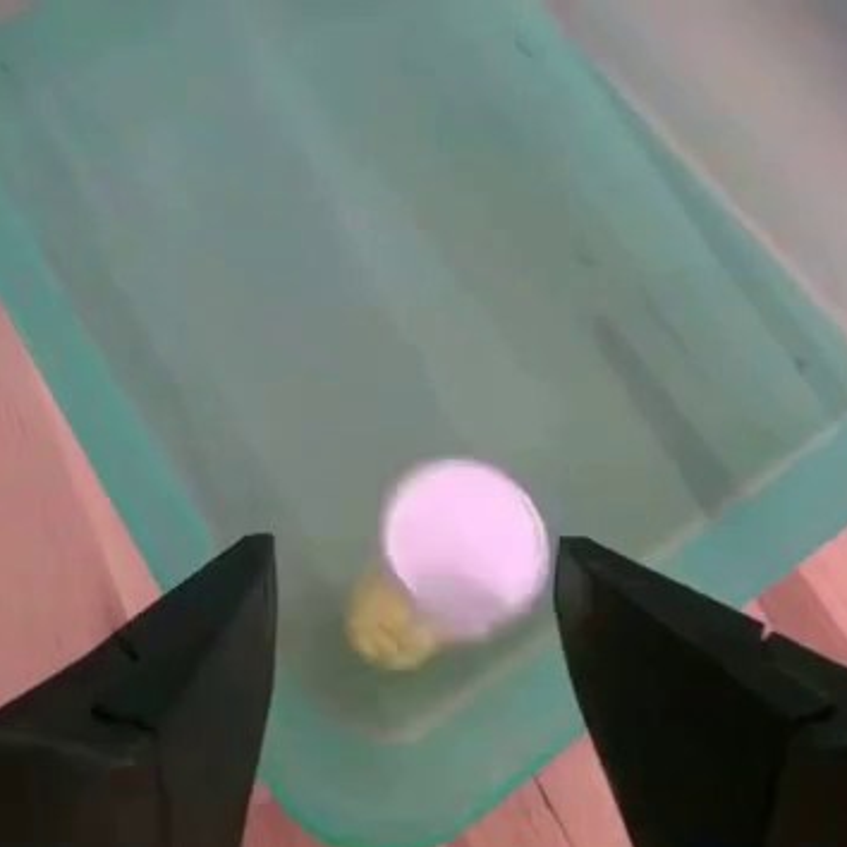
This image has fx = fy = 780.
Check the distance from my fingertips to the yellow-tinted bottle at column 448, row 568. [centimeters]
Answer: 0.5 centimeters
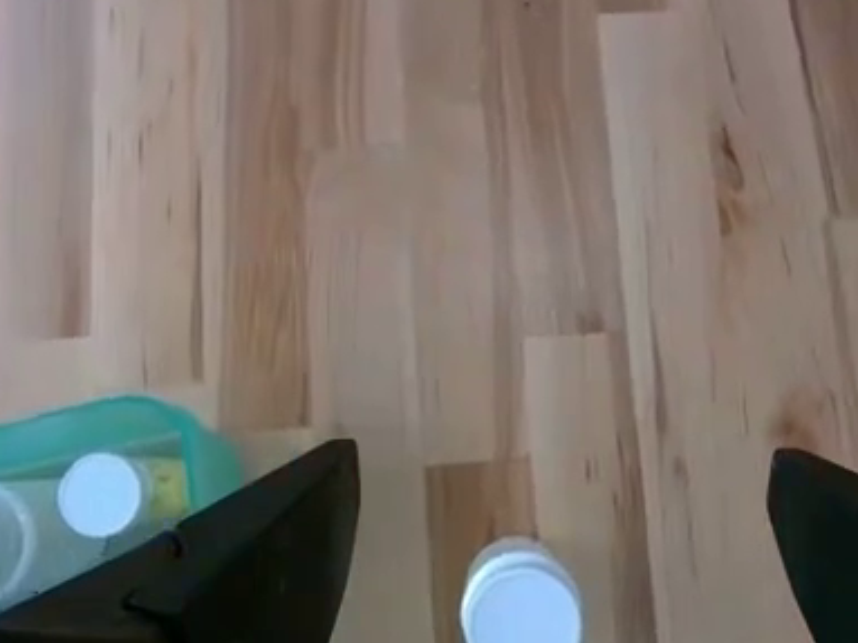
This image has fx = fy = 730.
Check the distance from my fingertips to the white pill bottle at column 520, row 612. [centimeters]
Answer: 12.8 centimeters
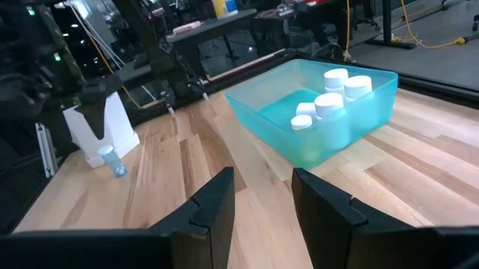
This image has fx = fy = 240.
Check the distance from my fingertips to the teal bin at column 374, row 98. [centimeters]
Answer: 27.7 centimeters
